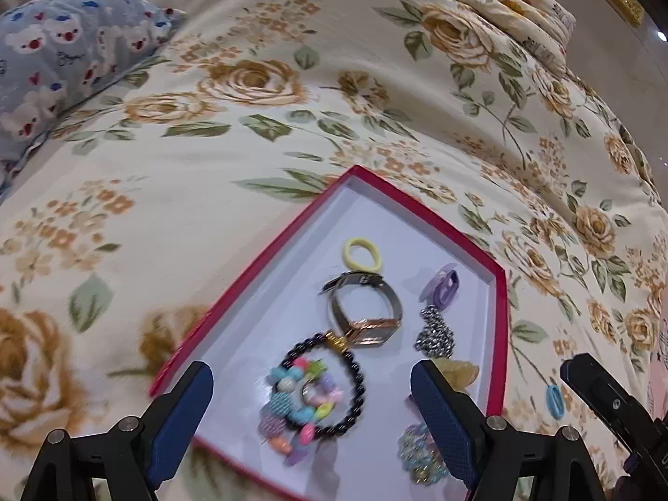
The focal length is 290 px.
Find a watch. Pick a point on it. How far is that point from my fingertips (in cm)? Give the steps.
Where the fingertips would meet: at (310, 361), depth ≈ 13.1 cm
Watch: at (365, 332), depth ≈ 19.5 cm
Ahead = object depth - fingertip depth = 19.5 - 13.1 = 6.4 cm
Right of the fingertips ≈ 3.8 cm
Down from the fingertips ≈ -0.3 cm
Distance = sqrt(ahead^2 + right^2 + down^2) = sqrt(6.4^2 + 3.8^2 + (-0.3)^2) = 7.4 cm
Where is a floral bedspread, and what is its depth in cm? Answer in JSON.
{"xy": [297, 73], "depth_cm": 40.8}
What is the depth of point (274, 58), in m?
0.39
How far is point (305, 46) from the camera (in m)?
0.38
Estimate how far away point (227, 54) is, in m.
0.38
